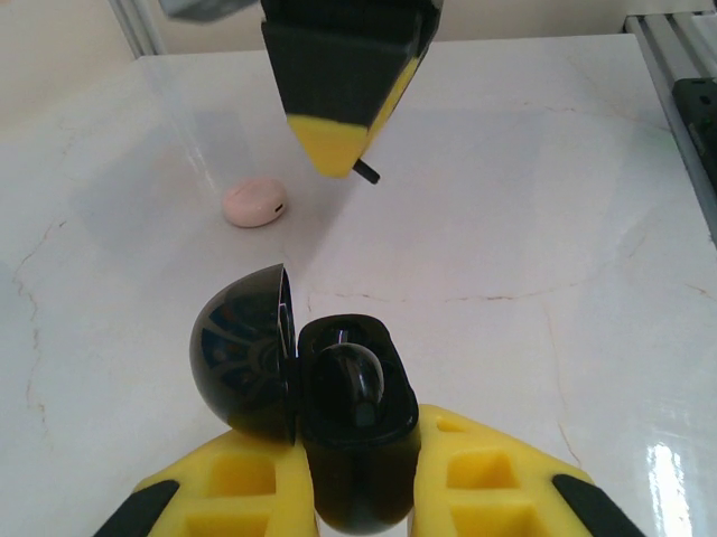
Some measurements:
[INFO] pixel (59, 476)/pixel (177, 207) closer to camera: pixel (59, 476)
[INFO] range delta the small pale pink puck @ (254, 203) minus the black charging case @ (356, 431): 25 cm
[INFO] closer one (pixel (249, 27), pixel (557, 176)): pixel (557, 176)
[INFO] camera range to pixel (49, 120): 55 cm
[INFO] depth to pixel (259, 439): 7 cm
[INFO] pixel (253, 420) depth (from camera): 7 cm
